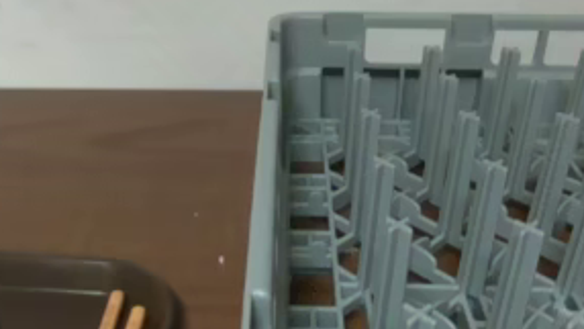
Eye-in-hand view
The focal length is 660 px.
### I'm trying to tell which is farther from the camera, point (438, 256) or point (262, 229).
Point (438, 256).

### what is distance of point (103, 319) to the camera
Answer in cm.
34.3 centimetres.

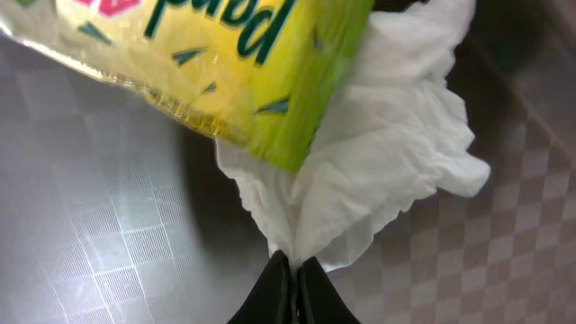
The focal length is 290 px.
### what is distance of point (491, 96) to the camera
Answer in cm.
10.6 centimetres.

